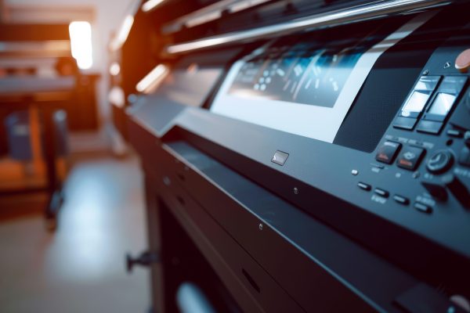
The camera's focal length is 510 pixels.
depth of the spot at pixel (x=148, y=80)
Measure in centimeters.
I'd say 150.8 centimeters.
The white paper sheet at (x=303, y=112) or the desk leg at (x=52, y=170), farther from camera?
It would be the desk leg.
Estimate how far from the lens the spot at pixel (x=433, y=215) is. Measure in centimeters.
Roughly 74.9 centimeters from the viewpoint.
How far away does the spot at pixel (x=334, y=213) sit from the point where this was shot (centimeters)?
That's 82.0 centimeters.
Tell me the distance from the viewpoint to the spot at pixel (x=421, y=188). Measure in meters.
0.763 meters from the camera.
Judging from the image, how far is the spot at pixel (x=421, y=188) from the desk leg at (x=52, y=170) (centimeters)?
roughly 234.4 centimeters
